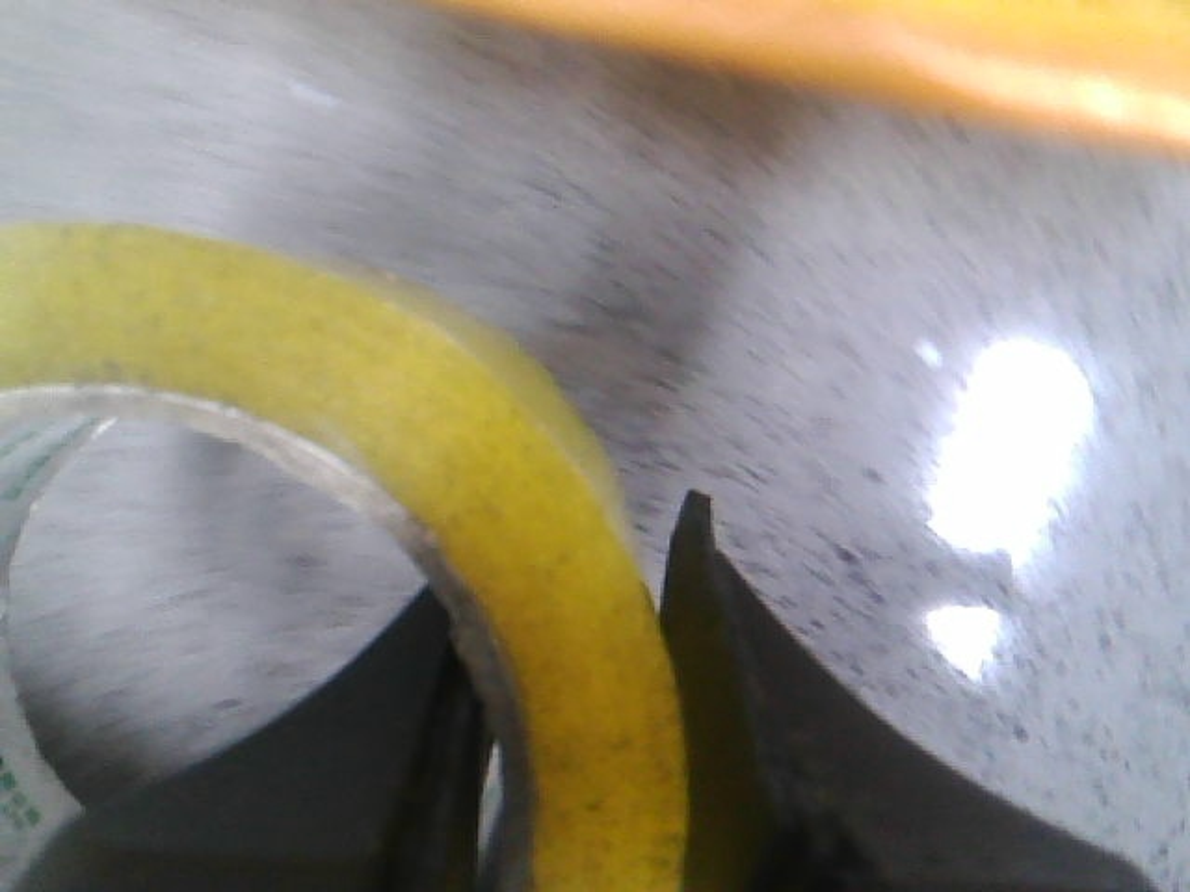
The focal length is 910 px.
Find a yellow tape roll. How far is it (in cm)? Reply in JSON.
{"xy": [382, 376], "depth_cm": 8.6}
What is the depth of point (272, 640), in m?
0.224
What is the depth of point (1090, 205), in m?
0.180
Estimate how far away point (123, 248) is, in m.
0.083
